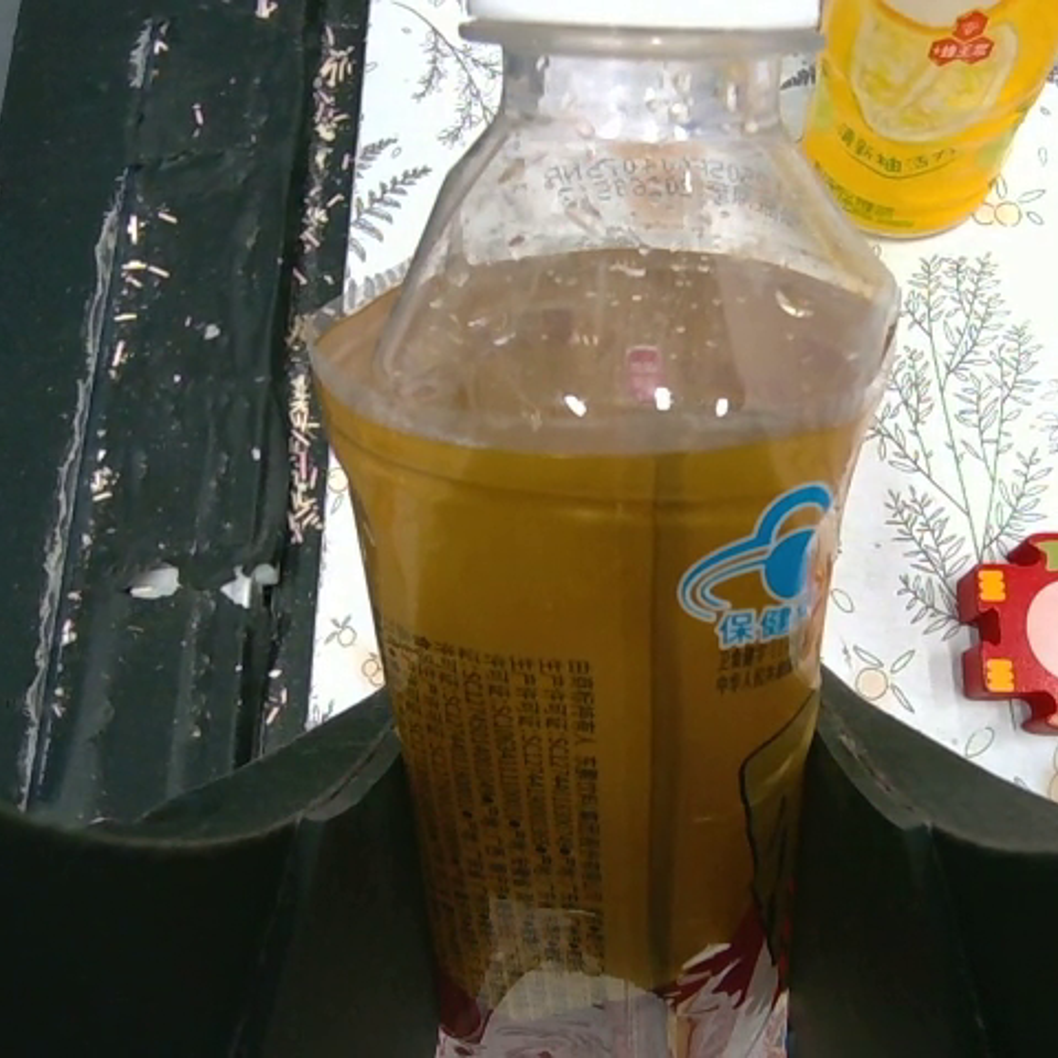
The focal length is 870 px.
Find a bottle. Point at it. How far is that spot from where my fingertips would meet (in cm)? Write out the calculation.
Where the fingertips would meet: at (623, 650), depth ≈ 14.9 cm
Bottle: at (609, 397), depth ≈ 6.8 cm
Ahead = object depth − fingertip depth = 6.8 − 14.9 = -8.1 cm
Right of the fingertips ≈ 0.0 cm
Down from the fingertips ≈ -3.0 cm
Distance = √(ahead² + right² + down²) = √((-8.1)² + 0.0² + (-3.0)²) = 8.6 cm
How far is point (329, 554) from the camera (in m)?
0.273
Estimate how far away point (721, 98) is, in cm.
7.0
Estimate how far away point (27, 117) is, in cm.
33.5
